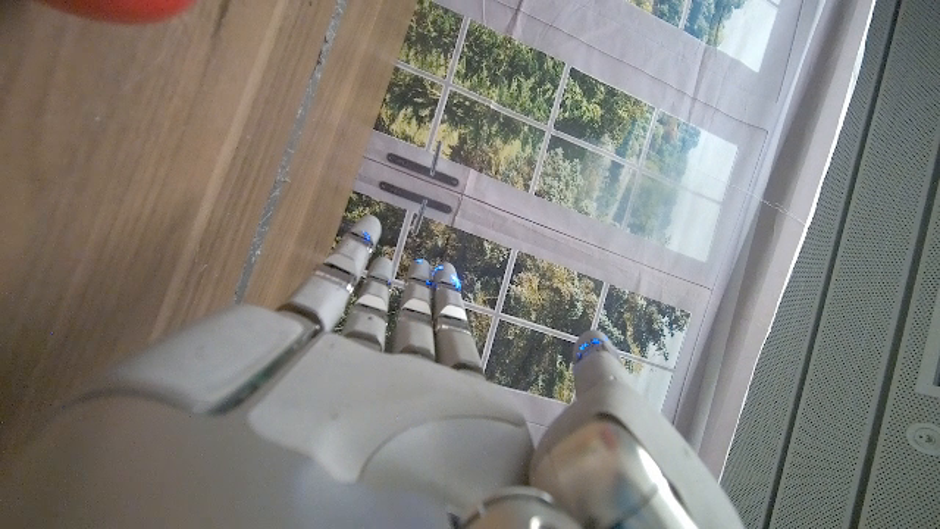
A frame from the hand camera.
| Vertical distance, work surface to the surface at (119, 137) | 0 inches |
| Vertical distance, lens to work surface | 5 inches |
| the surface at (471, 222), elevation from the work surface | 8 inches |
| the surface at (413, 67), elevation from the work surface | 1 inch |
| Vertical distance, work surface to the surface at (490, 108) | 7 inches |
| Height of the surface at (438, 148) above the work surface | 4 inches |
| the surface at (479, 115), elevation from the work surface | 6 inches |
